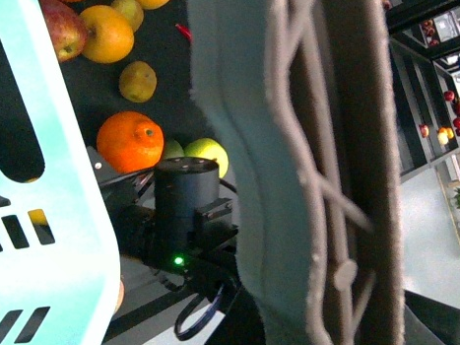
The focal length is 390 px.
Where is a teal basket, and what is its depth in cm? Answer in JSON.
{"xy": [35, 286], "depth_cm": 23.7}
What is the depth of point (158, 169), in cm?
32.9
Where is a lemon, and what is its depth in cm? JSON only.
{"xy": [139, 80], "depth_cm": 59.0}
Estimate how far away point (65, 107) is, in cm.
20.7
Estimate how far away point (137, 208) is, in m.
0.357
